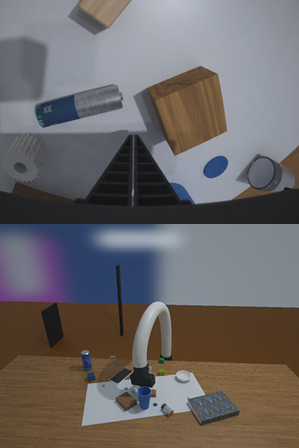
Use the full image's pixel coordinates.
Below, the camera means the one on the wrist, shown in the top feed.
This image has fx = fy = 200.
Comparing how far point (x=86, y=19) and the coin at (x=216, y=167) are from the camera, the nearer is point (x=86, y=19).
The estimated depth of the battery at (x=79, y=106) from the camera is 105mm.
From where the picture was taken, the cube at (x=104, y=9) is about 83mm away.
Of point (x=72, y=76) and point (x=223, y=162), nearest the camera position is point (x=72, y=76).
